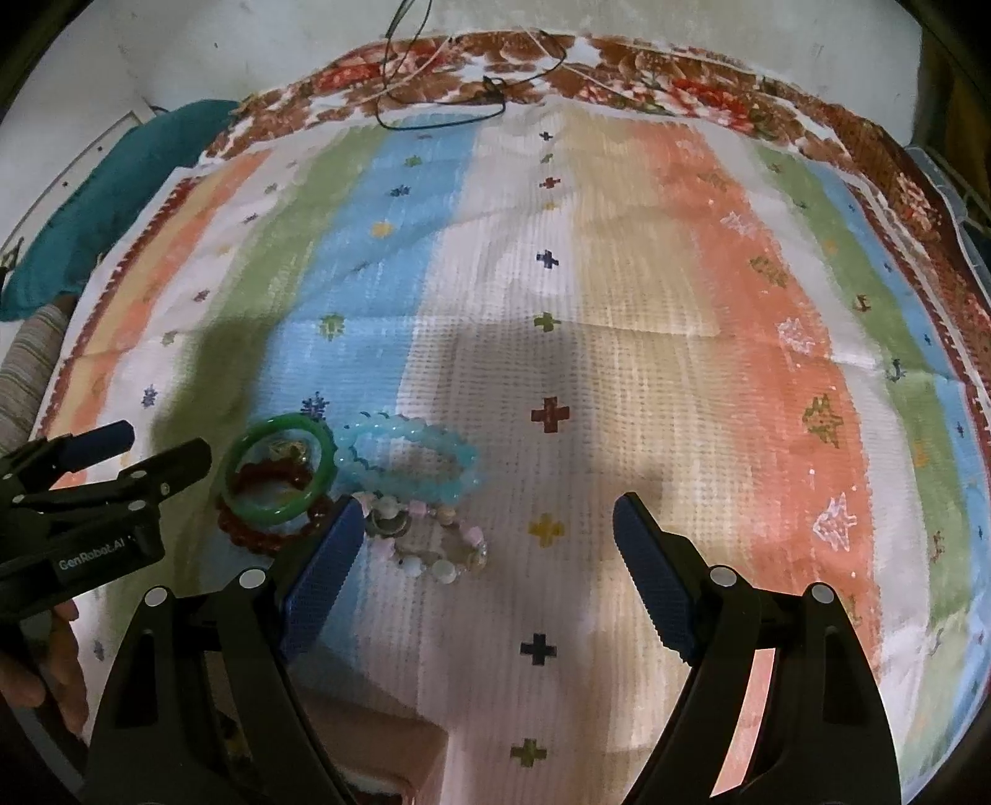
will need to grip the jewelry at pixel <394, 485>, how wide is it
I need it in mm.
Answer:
Something like 42 millimeters.
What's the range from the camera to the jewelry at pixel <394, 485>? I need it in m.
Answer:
Estimated at 0.184 meters.
